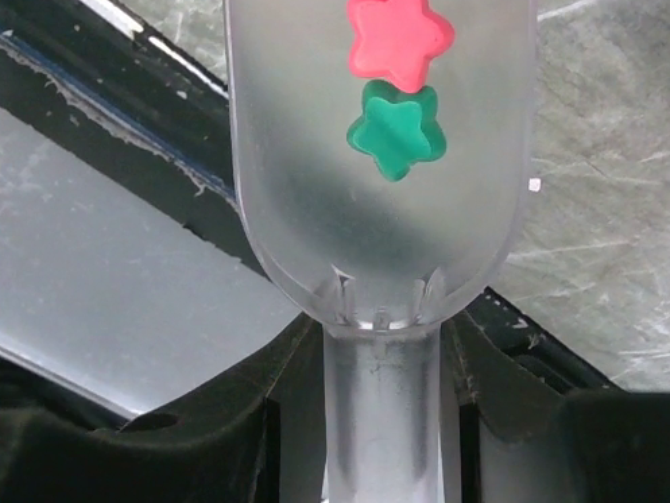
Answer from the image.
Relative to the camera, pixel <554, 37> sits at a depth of 8.2 in.
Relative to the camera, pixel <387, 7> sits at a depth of 4.2 in.
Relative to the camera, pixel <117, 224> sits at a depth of 16.0 in.
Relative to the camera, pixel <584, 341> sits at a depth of 13.6 in.
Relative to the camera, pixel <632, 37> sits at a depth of 7.8 in.
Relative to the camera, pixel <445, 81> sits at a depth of 4.3 in.
